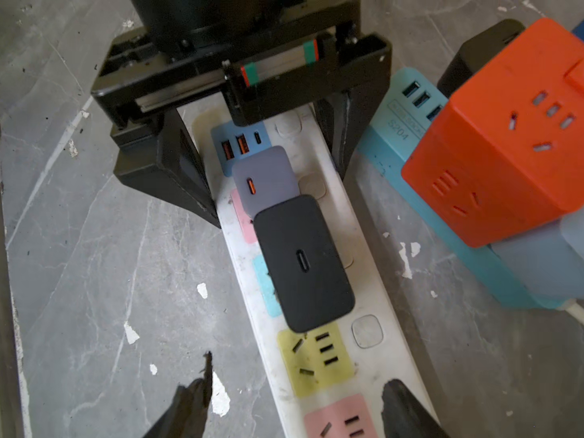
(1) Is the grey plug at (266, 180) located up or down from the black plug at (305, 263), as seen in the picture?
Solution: Up
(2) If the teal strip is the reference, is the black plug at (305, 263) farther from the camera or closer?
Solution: Closer
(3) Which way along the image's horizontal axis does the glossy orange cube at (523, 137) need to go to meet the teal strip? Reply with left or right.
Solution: Left
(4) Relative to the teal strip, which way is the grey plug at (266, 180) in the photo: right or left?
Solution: Left
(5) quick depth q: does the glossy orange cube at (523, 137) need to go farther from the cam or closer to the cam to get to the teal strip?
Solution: Farther
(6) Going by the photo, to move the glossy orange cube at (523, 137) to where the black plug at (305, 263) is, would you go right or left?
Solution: Left
